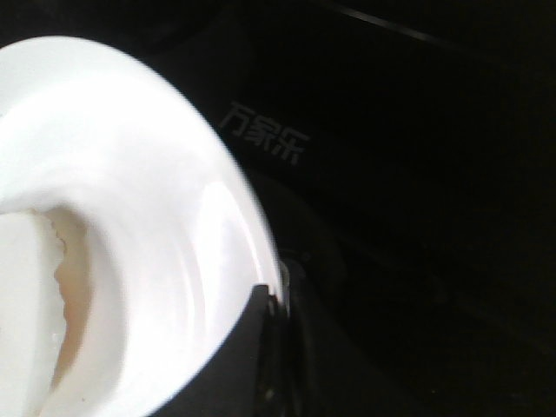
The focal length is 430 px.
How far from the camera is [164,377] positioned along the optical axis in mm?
139

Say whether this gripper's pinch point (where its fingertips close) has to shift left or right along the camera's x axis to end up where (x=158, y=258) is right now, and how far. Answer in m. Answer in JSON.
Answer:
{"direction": "left", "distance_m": 0.042}

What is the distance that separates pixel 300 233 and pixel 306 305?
91 mm

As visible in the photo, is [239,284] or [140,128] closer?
[239,284]

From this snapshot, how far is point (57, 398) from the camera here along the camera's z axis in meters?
0.14

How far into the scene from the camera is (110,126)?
0.15 metres

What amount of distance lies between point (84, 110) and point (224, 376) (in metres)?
0.12

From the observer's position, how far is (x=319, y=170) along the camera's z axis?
0.19 meters

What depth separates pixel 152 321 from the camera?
0.470ft

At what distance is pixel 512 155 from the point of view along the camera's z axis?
0.570 ft

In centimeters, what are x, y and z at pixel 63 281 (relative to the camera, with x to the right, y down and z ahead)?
(-7.4, 2.9, 15.0)

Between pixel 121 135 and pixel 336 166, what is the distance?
9.1cm

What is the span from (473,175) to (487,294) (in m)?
0.05

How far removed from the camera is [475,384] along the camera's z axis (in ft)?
0.53

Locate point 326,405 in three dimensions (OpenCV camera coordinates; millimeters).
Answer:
(7, 30, 63)

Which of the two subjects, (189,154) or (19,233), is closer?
(189,154)

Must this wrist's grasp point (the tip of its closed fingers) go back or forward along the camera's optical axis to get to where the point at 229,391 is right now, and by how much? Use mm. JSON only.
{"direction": "back", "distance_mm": 49}

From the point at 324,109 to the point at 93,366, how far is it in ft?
0.45

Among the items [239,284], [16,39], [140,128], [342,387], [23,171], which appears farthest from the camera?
[16,39]

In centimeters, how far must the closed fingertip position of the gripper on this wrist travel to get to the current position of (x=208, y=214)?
3.9

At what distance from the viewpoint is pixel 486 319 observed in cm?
16.5

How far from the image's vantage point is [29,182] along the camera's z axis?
0.17 meters

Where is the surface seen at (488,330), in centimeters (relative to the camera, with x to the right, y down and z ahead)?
(8.1, 5.0, 16.4)

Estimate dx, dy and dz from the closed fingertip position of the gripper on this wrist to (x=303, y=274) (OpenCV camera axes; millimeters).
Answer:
(9, 0, 64)

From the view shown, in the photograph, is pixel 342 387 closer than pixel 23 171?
Yes

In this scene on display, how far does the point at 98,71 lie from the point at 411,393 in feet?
0.53

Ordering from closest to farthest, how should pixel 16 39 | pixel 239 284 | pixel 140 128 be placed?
pixel 239 284 < pixel 140 128 < pixel 16 39
